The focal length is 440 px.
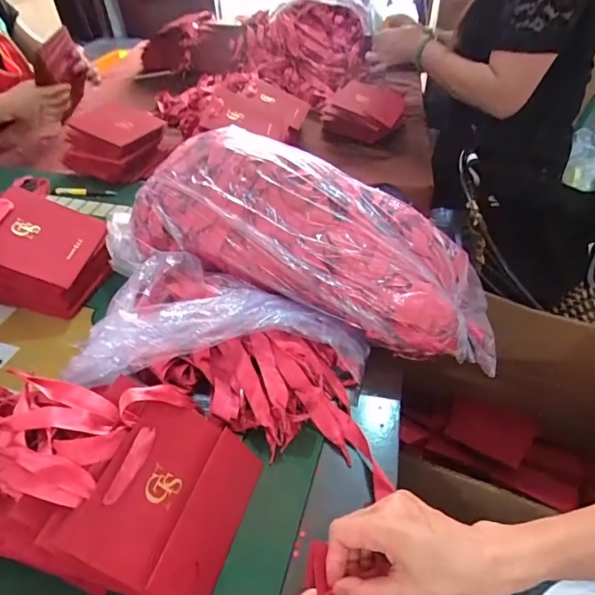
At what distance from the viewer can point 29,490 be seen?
332 mm

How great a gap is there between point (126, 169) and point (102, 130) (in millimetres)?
87

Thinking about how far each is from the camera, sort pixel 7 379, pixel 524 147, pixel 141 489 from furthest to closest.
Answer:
pixel 524 147 → pixel 7 379 → pixel 141 489

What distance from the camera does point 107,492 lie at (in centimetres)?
34.0

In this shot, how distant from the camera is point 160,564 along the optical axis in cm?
34.8

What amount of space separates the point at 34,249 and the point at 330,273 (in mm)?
398

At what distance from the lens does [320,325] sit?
0.511 metres

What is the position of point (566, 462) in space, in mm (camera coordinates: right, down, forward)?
(502, 307, 827)

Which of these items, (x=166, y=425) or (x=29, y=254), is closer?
(x=166, y=425)

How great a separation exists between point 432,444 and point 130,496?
63.2cm

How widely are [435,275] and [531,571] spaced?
31.2 centimetres

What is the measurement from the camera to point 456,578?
0.302 m

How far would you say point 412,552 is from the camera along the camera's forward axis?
12.20 inches

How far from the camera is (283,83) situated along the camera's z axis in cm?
116.7

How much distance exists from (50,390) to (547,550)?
1.381 feet

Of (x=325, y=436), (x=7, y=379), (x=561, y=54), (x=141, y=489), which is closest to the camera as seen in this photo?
(x=141, y=489)

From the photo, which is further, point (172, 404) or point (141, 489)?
point (172, 404)

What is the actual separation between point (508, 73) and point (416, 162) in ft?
0.737

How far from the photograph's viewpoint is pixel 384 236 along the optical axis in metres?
0.536

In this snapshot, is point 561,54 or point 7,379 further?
point 561,54

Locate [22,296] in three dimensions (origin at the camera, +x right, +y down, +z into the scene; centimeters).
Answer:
(-36.9, -0.1, 59.3)

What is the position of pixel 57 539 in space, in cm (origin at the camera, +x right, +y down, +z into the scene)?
(-17.3, 17.5, 32.0)

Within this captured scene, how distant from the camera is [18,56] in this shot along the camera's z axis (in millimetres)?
1097
